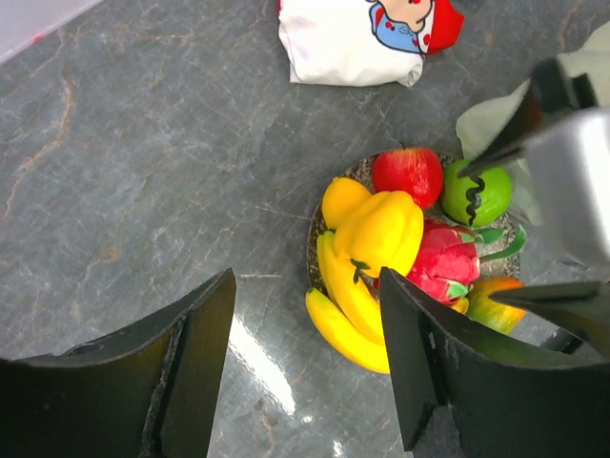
To approach the red apple from its side facing away from the gripper, should you come in from the right or left, in the camera's view? right
From the camera's view, which side of the gripper, left or right, is opposite the side the red apple is on? left
